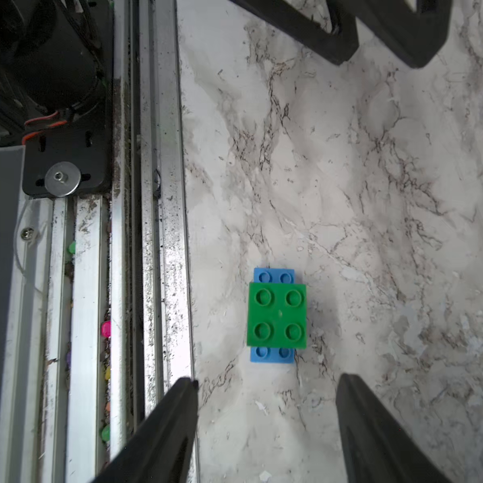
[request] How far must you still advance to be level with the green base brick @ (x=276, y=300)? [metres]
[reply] About 0.055 m, forward only.
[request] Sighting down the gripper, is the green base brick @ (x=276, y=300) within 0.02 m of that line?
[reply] Yes
